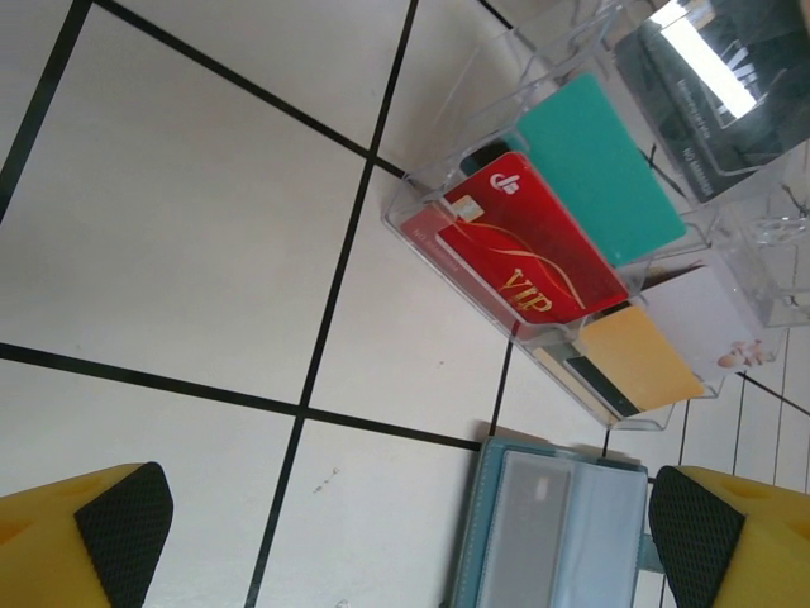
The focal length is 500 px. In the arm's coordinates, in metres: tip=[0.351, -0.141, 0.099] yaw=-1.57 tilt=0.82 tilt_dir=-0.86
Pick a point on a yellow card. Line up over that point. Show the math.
Yellow card: at (639, 355)
Where the gripper would land: (237, 419)
Gap right in the picture ≈ 0.181 m
Gap up in the picture ≈ 0.016 m
Picture right, in the arm's axes = (cos(yaw), sin(yaw)) = (cos(-1.57), sin(-1.57)) = (0.001, -1.000)
Picture up, in the arm's axes = (-sin(yaw), cos(yaw)) = (1.000, 0.001)
Move = gap right * picture right + gap up * picture up = 0.181 * (0.001, -1.000) + 0.016 * (1.000, 0.001) = (0.016, -0.181) m
Goal = tip + move = (0.351, -0.141) + (0.016, -0.181) = (0.367, -0.322) m
Length of the move = sqrt(0.016^2 + (-0.181)^2) = 0.182 m
Lined up before the move (within 0.02 m)? 0.182 >= 0.02, so no
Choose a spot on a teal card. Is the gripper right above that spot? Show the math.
Teal card: at (601, 165)
Where the gripper would land: (237, 419)
Gap right in the picture ≈ 0.109 m
Gap up in the picture ≈ 0.089 m
Picture right, in the arm's axes = (cos(yaw), sin(yaw)) = (cos(-1.57), sin(-1.57)) = (0.001, -1.000)
Picture up, in the arm's axes = (-sin(yaw), cos(yaw)) = (1.000, 0.001)
Move = gap right * picture right + gap up * picture up = 0.109 * (0.001, -1.000) + 0.089 * (1.000, 0.001) = (0.089, -0.109) m
Goal = tip + move = (0.351, -0.141) + (0.089, -0.109) = (0.440, -0.250) m
Length of the move = sqrt(0.089^2 + (-0.109)^2) = 0.141 m
Lined up (within 0.02 m)? 0.141 >= 0.02, so no
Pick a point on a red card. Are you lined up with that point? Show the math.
Red card: at (532, 253)
Where the gripper would land: (237, 419)
Gap right in the picture ≈ 0.105 m
Gap up in the picture ≈ 0.059 m
Picture right, in the arm's axes = (cos(yaw), sin(yaw)) = (cos(-1.57), sin(-1.57)) = (0.001, -1.000)
Picture up, in the arm's axes = (-sin(yaw), cos(yaw)) = (1.000, 0.001)
Move = gap right * picture right + gap up * picture up = 0.105 * (0.001, -1.000) + 0.059 * (1.000, 0.001) = (0.059, -0.105) m
Goal = tip + move = (0.351, -0.141) + (0.059, -0.105) = (0.410, -0.246) m
Length of the move = sqrt(0.059^2 + (-0.105)^2) = 0.120 m
Lined up (within 0.02 m)? 0.120 >= 0.02, so no
